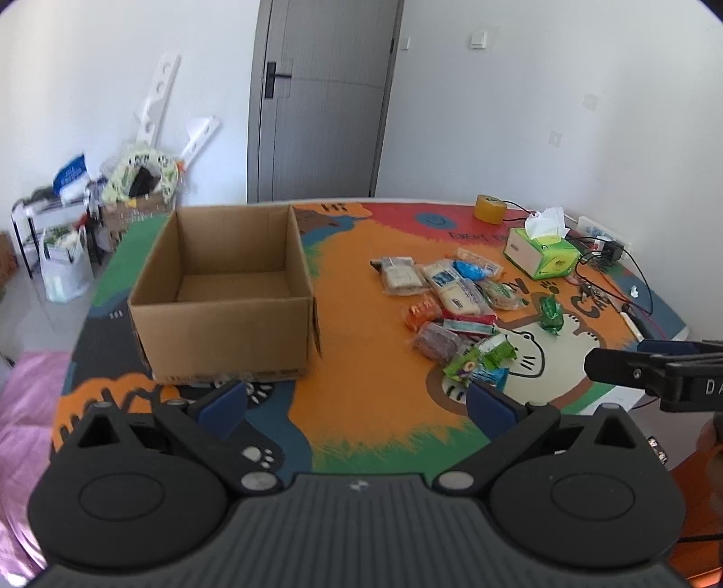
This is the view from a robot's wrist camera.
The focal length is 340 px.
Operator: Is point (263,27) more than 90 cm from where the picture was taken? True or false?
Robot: True
